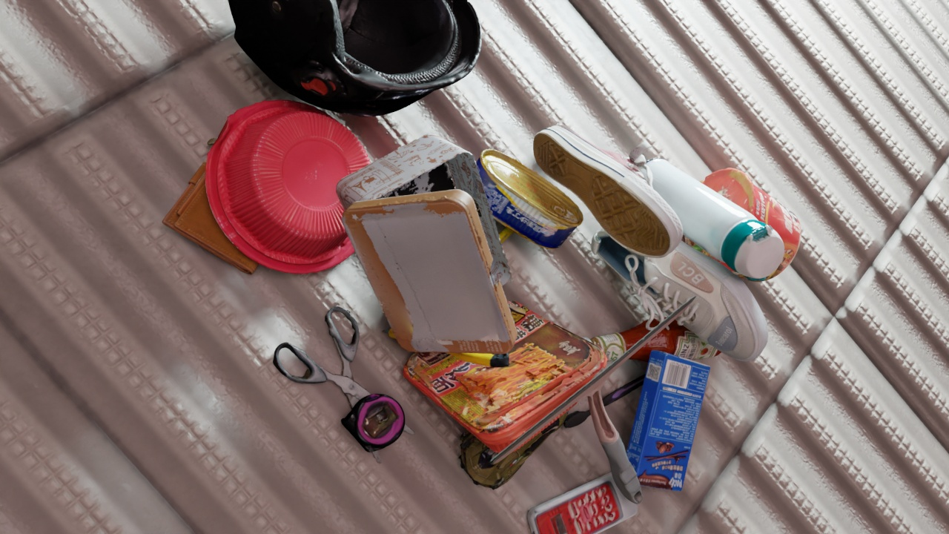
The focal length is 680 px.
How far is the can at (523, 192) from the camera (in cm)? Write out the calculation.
Opposite edges: (476, 162), (575, 228)
Actual size across the view ≈ 14.5 cm
Size in the image = √((575 - 476)² + (228 - 162)²) = 119 px
Distance from the camera = focal length · actual size / size in the image = 680 · 14.5 / 119 = 82.9 cm
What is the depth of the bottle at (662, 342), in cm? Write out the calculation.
Opposite edges: (592, 339), (719, 353)
Actual size across the view ≈ 16.0 cm
Size in the image = √((719 - 592)² + (353 - 339)²) = 128 px
Distance from the camera = focal length · actual size / size in the image = 680 · 16.0 / 128 = 85.0 cm
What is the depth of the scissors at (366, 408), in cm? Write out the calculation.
Opposite edges: (326, 312), (412, 433)
Actual size across the view ≈ 16.0 cm
Size in the image = √((412 - 326)² + (433 - 312)²) = 148 px
Distance from the camera = focal length · actual size / size in the image = 680 · 16.0 / 148 = 73.5 cm
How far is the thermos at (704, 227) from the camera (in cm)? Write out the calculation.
Opposite edges: (642, 168), (782, 262)
Actual size across the view ≈ 20.7 cm
Size in the image = √((782 - 642)² + (262 - 168)²) = 169 px
Distance from the camera = focal length · actual size / size in the image = 680 · 20.7 / 169 = 83.3 cm
